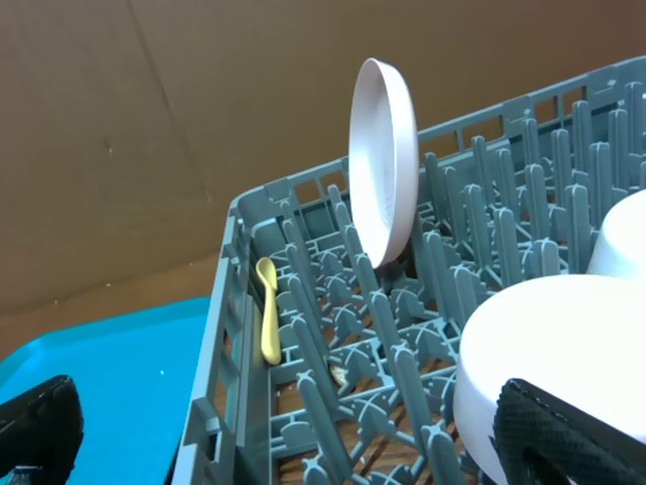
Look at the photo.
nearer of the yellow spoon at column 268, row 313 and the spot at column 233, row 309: The spot at column 233, row 309.
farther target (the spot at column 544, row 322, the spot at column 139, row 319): The spot at column 139, row 319.
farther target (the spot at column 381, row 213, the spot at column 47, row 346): The spot at column 47, row 346.
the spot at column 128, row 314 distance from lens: 51.2 centimeters.
